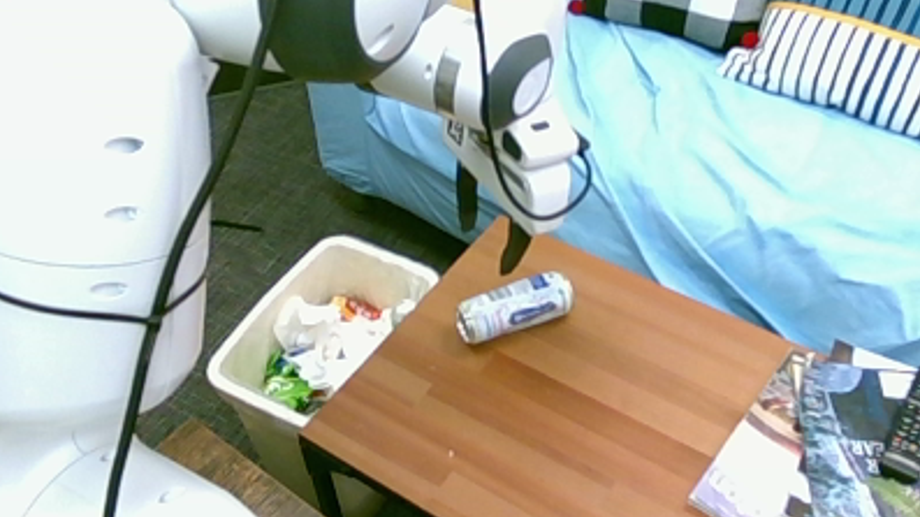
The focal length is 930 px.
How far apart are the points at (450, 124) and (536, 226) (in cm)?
17.8
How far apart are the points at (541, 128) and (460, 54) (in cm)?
14.5
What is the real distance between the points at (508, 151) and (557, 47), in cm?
10.9
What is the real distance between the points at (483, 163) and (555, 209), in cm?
10.8
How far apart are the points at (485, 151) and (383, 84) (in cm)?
17.8
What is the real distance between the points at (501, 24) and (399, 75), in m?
0.10
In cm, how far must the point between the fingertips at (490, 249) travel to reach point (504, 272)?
4.9
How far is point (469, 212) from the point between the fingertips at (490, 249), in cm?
5.0
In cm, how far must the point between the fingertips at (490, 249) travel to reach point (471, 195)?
6.5
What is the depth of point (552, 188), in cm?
91.5
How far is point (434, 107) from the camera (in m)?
0.83
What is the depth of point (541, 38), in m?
0.82
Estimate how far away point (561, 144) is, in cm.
90.1
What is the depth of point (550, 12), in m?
0.84
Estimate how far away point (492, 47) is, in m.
0.79
